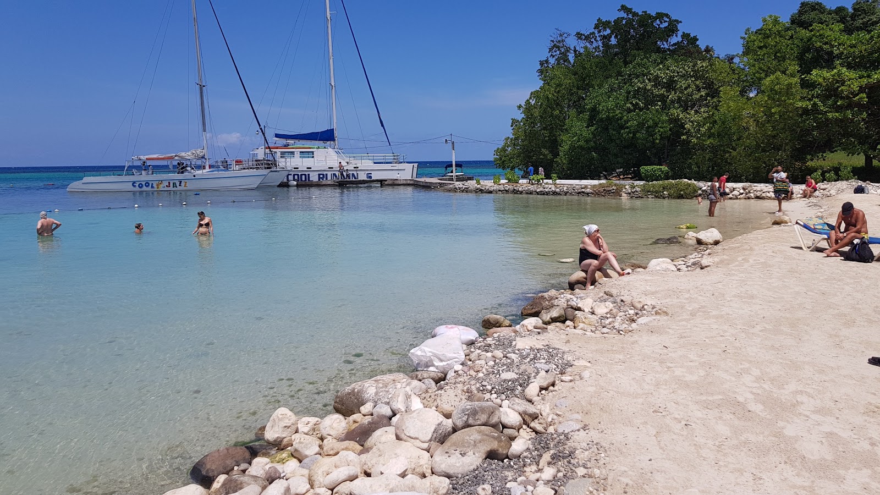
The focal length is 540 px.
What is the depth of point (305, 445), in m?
4.88
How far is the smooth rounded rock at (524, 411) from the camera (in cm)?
477.7
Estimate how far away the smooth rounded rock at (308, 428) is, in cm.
536.3
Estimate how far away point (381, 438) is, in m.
4.82
